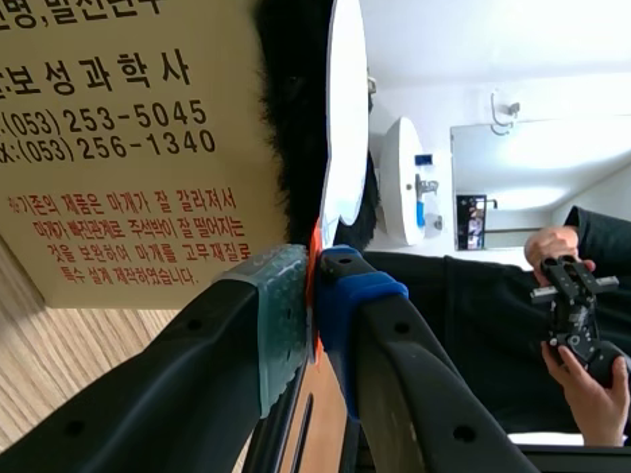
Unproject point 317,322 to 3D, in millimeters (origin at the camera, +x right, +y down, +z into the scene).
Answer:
(1, 18, 109)

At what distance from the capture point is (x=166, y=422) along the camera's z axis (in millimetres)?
68

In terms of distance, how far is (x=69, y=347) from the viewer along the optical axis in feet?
0.684

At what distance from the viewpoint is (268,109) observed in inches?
4.94

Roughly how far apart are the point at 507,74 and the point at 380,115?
609 mm

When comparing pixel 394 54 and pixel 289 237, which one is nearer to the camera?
pixel 289 237

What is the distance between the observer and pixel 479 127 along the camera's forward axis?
2.421 meters

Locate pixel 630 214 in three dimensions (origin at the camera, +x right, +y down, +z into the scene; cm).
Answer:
(145.7, -10.2, 231.5)

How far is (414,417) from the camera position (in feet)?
0.206

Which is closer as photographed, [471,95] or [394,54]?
[394,54]

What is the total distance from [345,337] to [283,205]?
6.0cm

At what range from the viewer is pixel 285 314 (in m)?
0.101

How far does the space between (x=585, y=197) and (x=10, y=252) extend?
2945 mm

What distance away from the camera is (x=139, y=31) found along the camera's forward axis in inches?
4.84

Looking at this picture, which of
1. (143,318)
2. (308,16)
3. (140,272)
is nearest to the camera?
(308,16)

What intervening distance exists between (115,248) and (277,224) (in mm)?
57

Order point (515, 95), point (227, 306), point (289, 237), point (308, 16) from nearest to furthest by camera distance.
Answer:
1. point (227, 306)
2. point (308, 16)
3. point (289, 237)
4. point (515, 95)

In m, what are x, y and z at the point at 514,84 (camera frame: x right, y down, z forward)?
(0.912, -0.701, 2.361)

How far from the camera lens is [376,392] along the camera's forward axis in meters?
0.079

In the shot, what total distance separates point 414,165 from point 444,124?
267 millimetres

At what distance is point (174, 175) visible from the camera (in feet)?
0.478

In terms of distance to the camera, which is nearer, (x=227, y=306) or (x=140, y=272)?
(x=227, y=306)

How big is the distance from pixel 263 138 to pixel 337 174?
0.069 ft
